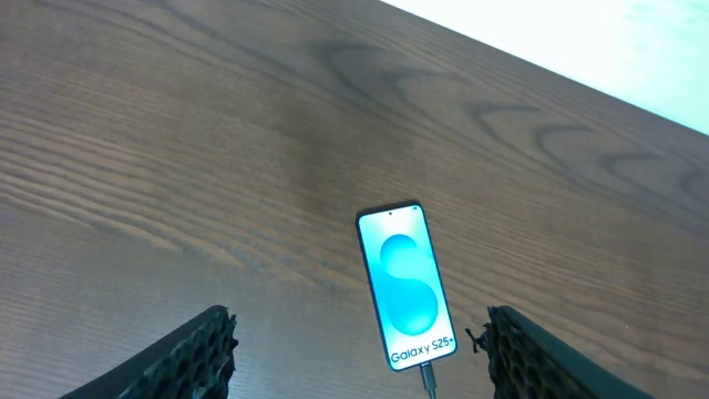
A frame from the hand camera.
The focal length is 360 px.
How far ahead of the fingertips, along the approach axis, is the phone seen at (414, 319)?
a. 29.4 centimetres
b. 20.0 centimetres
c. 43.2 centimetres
b. 20.0 centimetres
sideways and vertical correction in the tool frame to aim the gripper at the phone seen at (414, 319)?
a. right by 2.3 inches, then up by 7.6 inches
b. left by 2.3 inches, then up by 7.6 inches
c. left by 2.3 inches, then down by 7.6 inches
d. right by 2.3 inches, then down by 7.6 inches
d. right by 2.3 inches, then down by 7.6 inches
